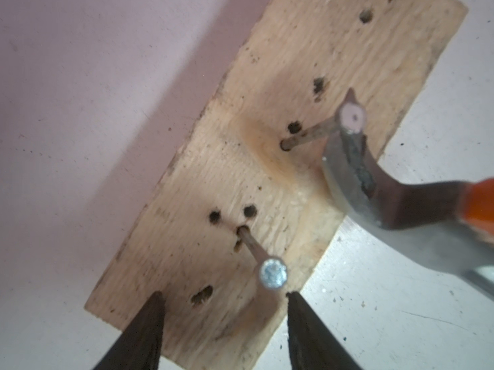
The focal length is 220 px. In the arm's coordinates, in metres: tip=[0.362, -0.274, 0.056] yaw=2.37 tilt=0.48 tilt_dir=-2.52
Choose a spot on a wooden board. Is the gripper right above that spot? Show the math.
Wooden board: pixel (230, 170)
Going straight down, the gripper lands at: (223, 298)
Gap right in the picture ≈ 0.004 m
Gap up in the picture ≈ 0.054 m
Picture right, in the arm's axes = (cos(yaw), sin(yaw)) = (cos(2.37), sin(2.37)) = (-0.717, 0.697)
Picture up, in the arm's axes = (-sin(yaw), cos(yaw)) = (-0.697, -0.717)
Move = gap right × picture right + gap up × picture up = 0.004 × (-0.717, 0.697) + 0.054 × (-0.697, -0.717) = (-0.041, -0.036) m
Goal = tip + move = (0.362, -0.274) + (-0.041, -0.036) = (0.321, -0.310) m
Length of the move = √((-0.041)² + (-0.036)²) = 0.055 m
Lined up (within 0.02 m)? 0.055 ≥ 0.02, so no
